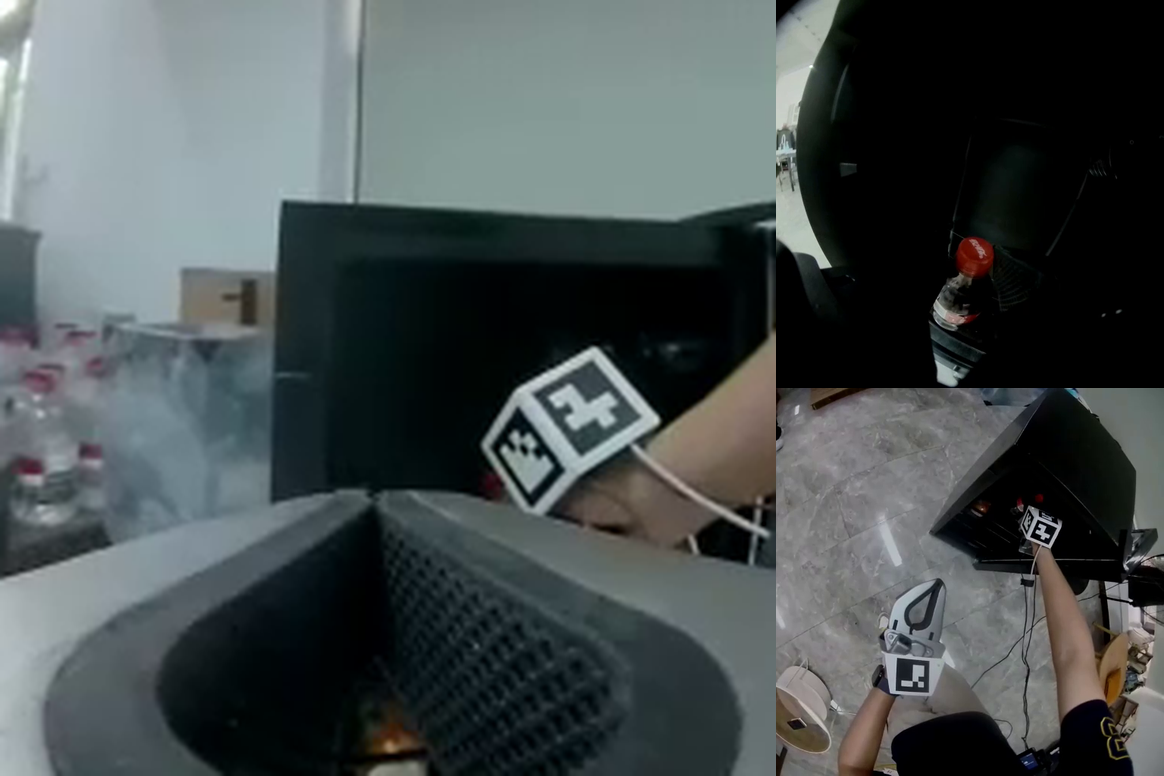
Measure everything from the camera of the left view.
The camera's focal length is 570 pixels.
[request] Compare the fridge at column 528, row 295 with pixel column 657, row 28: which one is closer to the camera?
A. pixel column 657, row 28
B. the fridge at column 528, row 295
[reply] B. the fridge at column 528, row 295
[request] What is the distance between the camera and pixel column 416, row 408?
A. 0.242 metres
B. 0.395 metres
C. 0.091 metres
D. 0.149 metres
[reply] B. 0.395 metres
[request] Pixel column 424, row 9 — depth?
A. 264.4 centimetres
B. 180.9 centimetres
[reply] B. 180.9 centimetres
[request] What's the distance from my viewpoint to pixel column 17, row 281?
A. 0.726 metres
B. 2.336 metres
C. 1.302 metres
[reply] B. 2.336 metres
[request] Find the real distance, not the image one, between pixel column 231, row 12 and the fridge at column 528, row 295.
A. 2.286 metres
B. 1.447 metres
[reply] A. 2.286 metres
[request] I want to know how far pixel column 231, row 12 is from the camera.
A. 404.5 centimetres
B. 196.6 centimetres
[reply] B. 196.6 centimetres
